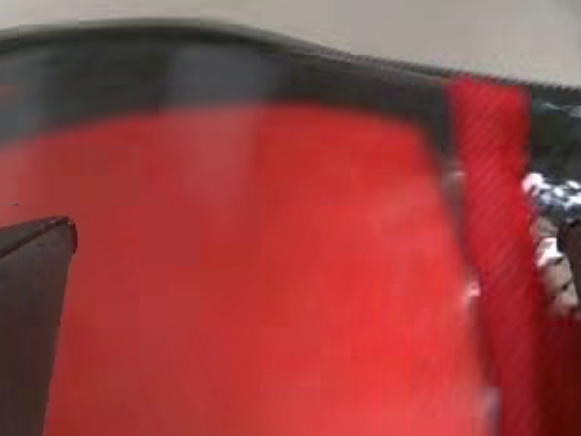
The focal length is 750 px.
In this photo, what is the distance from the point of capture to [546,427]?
10.1cm

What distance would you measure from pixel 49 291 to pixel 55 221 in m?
0.012

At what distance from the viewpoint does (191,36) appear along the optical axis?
148 mm

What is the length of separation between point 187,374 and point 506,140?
0.215 feet

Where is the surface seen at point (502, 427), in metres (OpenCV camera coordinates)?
(0.030, 0.030, 0.108)

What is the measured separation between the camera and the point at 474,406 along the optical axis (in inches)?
4.45

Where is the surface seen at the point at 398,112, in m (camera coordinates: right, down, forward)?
(0.020, -0.019, 0.135)

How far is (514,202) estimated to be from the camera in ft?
0.409

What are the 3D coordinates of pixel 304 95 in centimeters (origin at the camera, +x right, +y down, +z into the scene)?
(0.3, -2.3, 14.0)

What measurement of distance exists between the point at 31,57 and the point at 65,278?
0.209 ft

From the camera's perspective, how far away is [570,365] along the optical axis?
0.102 metres

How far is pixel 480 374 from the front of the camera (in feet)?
0.377

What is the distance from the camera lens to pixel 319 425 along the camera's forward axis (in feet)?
0.361

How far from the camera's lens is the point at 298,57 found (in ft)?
0.468

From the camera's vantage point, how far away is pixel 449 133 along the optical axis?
0.426ft
